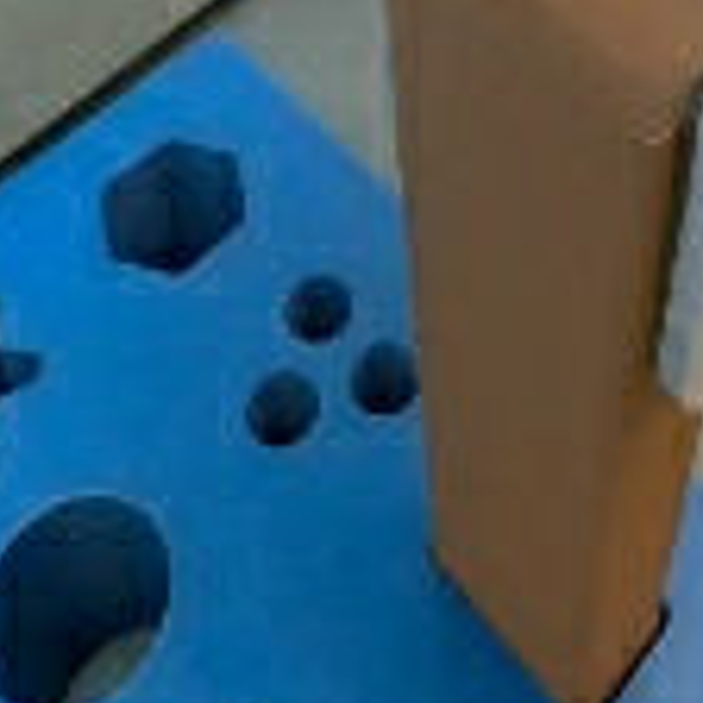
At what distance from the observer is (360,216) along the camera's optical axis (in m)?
0.289

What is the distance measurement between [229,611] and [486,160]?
0.400ft

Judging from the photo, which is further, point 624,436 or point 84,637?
point 84,637

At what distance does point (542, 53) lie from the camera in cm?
11.9

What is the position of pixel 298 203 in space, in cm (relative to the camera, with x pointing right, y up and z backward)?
(-1.5, 3.2, -29.5)

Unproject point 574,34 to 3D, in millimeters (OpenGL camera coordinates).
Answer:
(27, 29, -118)

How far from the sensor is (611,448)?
5.69 inches

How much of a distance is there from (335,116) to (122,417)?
0.157 meters

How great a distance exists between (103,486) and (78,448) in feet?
0.040

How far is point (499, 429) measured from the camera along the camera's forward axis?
16.9 cm

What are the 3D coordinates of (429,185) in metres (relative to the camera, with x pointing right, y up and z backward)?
(0.012, 0.019, -0.153)

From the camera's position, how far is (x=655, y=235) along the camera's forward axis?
0.119 m

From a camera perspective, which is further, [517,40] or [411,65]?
[411,65]

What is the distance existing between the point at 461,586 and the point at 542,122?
110 mm

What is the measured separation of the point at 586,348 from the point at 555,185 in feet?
0.066

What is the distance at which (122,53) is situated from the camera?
0.402 metres

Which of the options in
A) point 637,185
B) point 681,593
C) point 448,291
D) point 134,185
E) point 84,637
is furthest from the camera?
point 134,185

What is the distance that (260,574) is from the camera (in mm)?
234

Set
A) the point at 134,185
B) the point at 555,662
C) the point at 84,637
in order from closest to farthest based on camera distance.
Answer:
the point at 555,662, the point at 84,637, the point at 134,185

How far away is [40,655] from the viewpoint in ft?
0.869

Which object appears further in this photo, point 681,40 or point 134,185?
point 134,185

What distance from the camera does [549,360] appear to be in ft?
0.480

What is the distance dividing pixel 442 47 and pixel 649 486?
0.220ft
